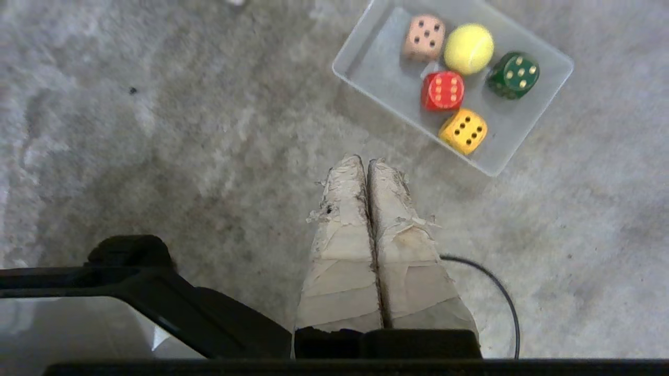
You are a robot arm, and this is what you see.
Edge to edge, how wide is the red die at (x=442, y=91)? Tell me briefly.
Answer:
It measures about 56 mm.
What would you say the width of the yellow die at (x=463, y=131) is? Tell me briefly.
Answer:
53 mm
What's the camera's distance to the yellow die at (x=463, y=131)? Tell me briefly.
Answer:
About 452 mm.
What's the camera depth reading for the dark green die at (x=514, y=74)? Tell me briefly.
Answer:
Maybe 440 mm.
